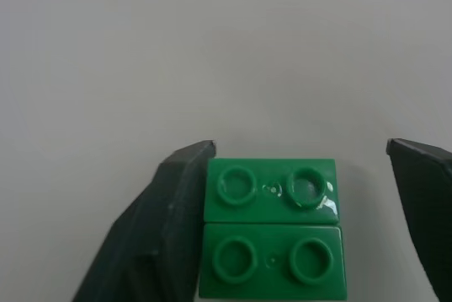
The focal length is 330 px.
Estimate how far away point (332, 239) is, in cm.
8.3
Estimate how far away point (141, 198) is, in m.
0.07
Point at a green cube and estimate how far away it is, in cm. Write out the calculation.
Position in the image: (252, 261)
Opposite edges: (202, 260), (343, 262)
Apparent size = √((343 - 202)² + (262 - 260)²) = 141 px
Physical size ≈ 3.4 cm
Depth = focal length × physical size / apparent size = 330 × 3.4 / 141 = 8.0 cm
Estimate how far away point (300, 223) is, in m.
0.09
